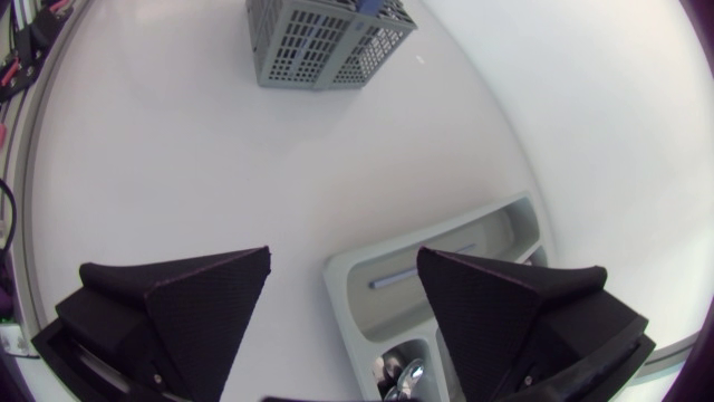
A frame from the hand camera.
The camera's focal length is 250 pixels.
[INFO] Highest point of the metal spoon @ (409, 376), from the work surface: 3cm
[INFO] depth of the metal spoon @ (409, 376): 18cm
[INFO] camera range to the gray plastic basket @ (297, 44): 21cm
